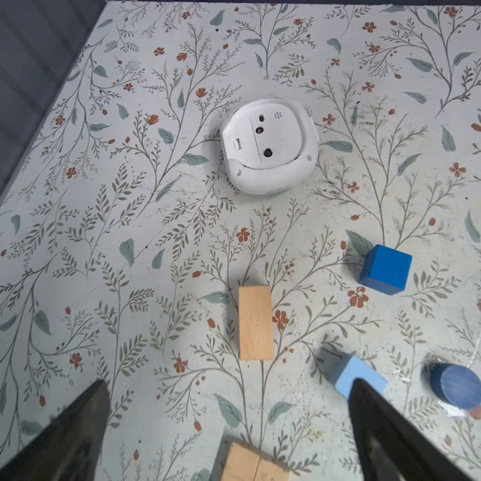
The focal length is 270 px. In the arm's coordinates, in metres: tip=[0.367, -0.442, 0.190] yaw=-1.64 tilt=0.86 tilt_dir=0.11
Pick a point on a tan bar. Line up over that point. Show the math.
Tan bar: at (255, 323)
Where the gripper would land: (262, 370)
Error right in the image ≈ -0.002 m
Error up in the image ≈ 0.036 m
Image right, in the arm's axes = (cos(yaw), sin(yaw)) = (cos(-1.64), sin(-1.64)) = (-0.069, -0.998)
Image up, in the arm's axes = (-sin(yaw), cos(yaw)) = (0.998, -0.069)
Move = error right × image right + error up × image up = -0.002 × (-0.069, -0.998) + 0.036 × (0.998, -0.069) = (0.036, 0.000) m
Goal = tip + move = (0.367, -0.442) + (0.036, 0.000) = (0.403, -0.442) m
Distance to move = √(0.036² + 0.000²) = 0.036 m
Lined up already (within 0.02 m)? 0.036 ≥ 0.02, so no
